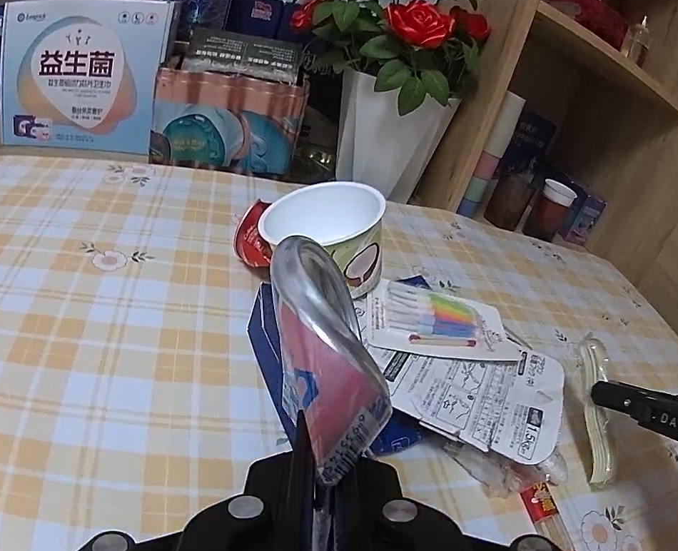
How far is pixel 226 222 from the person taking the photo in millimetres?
438

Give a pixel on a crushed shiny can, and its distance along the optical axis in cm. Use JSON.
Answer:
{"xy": [326, 363], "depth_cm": 8.4}

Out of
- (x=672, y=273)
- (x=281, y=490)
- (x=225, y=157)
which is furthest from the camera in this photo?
(x=672, y=273)

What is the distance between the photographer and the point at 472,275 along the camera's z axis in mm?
502

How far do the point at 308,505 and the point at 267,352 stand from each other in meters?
0.213

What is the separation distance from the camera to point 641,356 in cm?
48.3

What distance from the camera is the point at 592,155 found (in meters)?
0.846

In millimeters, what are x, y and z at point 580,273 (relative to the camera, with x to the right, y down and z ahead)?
(394, -9, 641)

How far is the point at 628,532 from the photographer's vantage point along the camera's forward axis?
243mm

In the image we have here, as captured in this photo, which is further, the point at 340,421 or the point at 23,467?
the point at 23,467

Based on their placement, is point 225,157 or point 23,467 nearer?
point 23,467

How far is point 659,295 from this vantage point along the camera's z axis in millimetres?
753

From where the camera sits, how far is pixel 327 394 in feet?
0.270

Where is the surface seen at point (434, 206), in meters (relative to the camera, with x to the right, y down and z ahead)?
(0.148, -0.108, 0.670)

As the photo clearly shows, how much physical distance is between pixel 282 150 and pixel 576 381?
17.52 inches

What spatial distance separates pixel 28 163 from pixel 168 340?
36.5cm

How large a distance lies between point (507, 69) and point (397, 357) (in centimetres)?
46.3

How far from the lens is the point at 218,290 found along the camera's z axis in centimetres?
34.5
